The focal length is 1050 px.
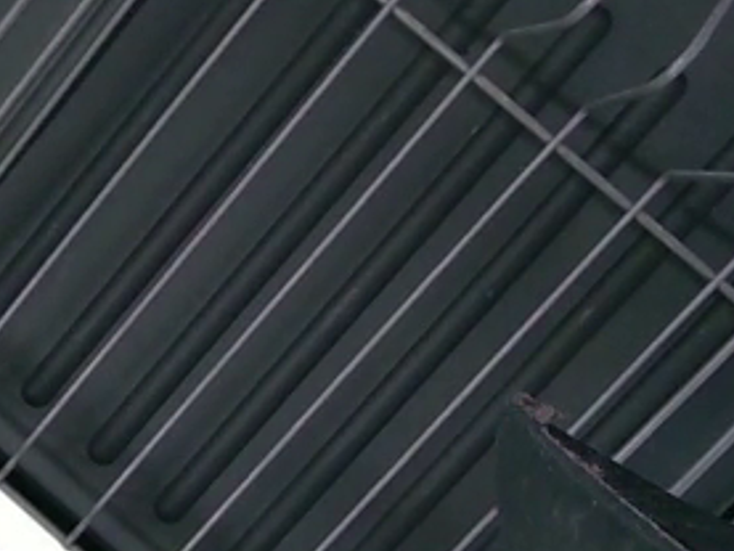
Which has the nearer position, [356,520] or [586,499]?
[586,499]

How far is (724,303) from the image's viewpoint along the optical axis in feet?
1.03

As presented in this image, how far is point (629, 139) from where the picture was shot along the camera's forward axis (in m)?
0.32

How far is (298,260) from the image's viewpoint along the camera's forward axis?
1.074ft

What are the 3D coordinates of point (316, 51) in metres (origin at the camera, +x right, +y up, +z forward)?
(-0.016, 0.069, 0.325)

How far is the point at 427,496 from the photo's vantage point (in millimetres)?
332

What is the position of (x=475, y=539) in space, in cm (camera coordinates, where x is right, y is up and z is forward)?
(3.3, -8.1, 32.6)

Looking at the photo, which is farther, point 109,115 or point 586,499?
point 109,115

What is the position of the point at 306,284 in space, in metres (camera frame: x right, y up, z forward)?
(-0.020, -0.003, 0.328)

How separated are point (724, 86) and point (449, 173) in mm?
83

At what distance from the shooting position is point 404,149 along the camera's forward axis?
317 mm

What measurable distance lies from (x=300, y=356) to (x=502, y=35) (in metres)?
0.11

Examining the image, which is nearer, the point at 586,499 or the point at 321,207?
the point at 586,499

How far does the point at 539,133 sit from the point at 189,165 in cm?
10.8

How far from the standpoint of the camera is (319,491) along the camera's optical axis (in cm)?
33.3

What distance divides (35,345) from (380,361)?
0.376 ft

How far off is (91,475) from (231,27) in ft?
0.50

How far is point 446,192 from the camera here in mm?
325

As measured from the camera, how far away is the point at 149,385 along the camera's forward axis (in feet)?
1.10

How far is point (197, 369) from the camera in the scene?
0.33m

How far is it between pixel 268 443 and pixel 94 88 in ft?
0.42
